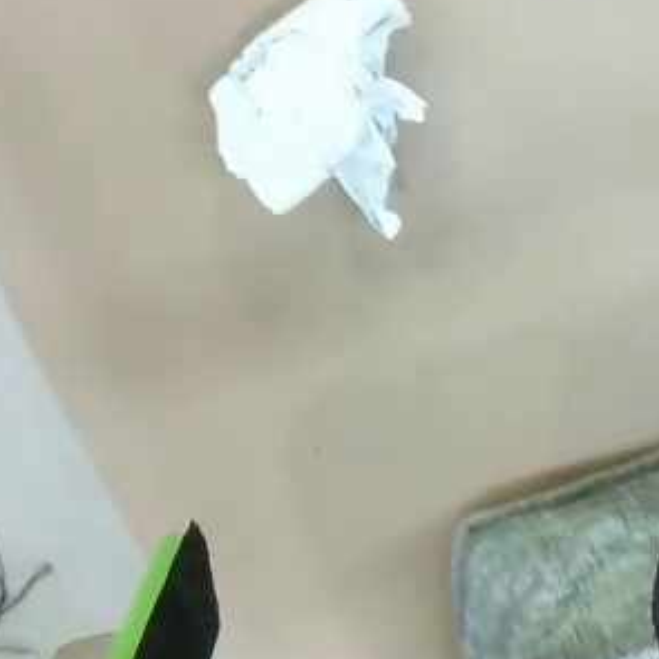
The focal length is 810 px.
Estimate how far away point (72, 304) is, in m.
0.245
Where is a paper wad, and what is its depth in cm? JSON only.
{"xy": [316, 121], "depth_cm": 19.1}
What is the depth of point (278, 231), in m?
0.244
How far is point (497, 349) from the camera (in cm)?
27.1
